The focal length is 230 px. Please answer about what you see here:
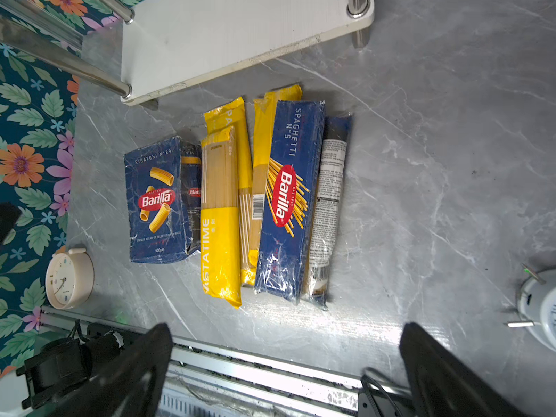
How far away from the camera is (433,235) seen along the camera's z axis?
12.32 inches

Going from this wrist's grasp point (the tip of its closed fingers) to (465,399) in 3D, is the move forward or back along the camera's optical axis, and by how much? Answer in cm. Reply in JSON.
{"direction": "back", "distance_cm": 3.6}

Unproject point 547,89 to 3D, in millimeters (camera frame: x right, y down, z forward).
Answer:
(333, -139, 273)

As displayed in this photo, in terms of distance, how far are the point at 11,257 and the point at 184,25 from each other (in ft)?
2.27

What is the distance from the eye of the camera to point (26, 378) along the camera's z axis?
384 mm

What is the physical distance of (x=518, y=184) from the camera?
280 millimetres

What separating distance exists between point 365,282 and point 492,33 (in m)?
0.36

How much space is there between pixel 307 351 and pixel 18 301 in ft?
2.51

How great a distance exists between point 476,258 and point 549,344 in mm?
99

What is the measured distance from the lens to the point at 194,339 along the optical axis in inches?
18.17

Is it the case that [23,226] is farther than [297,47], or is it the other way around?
[23,226]

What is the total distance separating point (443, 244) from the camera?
0.31m

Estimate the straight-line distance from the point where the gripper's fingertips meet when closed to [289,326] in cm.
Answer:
31.9

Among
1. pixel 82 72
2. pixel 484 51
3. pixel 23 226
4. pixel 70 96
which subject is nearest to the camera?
pixel 484 51

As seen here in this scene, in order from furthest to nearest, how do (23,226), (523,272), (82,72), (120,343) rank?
(23,226)
(120,343)
(82,72)
(523,272)

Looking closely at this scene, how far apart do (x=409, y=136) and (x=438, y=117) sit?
4.2cm

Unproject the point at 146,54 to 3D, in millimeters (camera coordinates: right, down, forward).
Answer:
(-264, -293, 471)

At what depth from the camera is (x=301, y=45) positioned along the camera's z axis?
0.34m

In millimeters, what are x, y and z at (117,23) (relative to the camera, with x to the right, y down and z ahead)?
(-435, -471, 632)

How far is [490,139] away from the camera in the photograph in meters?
0.29

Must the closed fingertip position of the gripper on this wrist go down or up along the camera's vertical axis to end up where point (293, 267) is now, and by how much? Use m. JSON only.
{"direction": "down", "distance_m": 0.027}

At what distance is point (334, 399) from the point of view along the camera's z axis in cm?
34.9

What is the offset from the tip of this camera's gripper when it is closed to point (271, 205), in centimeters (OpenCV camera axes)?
(-1.0, -5.2, 23.5)

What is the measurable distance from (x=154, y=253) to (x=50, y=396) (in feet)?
0.79

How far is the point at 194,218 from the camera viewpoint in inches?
16.39

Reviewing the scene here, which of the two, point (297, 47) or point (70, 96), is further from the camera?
point (70, 96)

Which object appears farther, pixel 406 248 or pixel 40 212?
pixel 40 212
